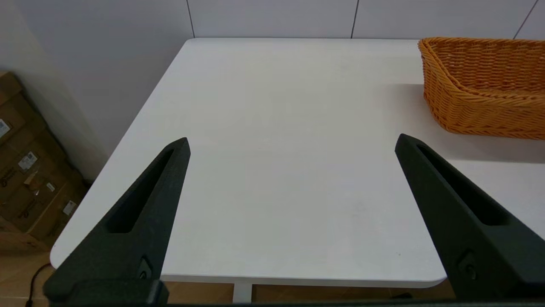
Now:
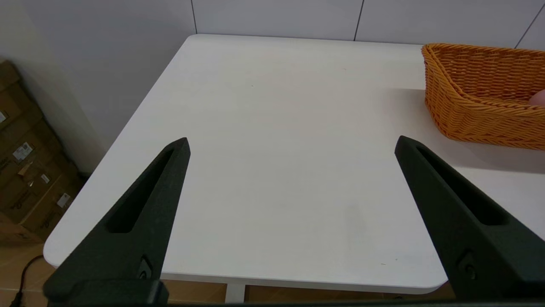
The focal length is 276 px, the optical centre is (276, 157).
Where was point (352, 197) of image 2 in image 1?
[353, 194]
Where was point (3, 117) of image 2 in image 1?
[7, 128]
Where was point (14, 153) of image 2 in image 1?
[19, 163]
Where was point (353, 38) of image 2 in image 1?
[350, 36]
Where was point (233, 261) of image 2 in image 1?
[236, 261]
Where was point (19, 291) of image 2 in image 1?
[29, 299]
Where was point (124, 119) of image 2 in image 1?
[125, 125]
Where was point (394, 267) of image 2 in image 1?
[397, 262]
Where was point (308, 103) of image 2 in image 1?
[306, 102]
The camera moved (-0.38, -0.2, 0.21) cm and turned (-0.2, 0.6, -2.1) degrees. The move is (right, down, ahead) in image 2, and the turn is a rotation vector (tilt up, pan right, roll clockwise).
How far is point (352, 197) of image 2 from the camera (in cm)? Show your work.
Same point in image 1: (353, 194)
Lens distortion: small
With the camera's turn undone = (353, 194) rotated by (0.2, -0.6, 2.1) degrees = (348, 196)
Parallax in x = 348 - 352 = -4 px, too small to triangulate
Depth ≈ 34.9 cm
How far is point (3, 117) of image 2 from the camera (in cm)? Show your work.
Same point in image 1: (7, 128)
Lens distortion: small
With the camera's turn undone = (7, 128) rotated by (0.2, -0.6, 2.1) degrees = (2, 117)
Parallax in x = 2 - 3 = -1 px, too small to triangulate
Depth ≈ 77.3 cm
